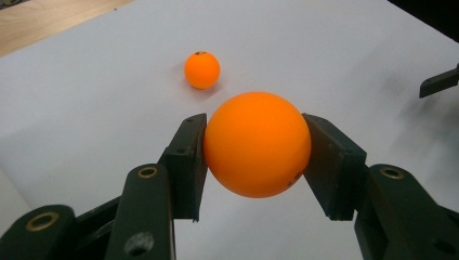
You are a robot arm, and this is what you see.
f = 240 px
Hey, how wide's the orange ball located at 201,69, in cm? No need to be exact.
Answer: 4 cm
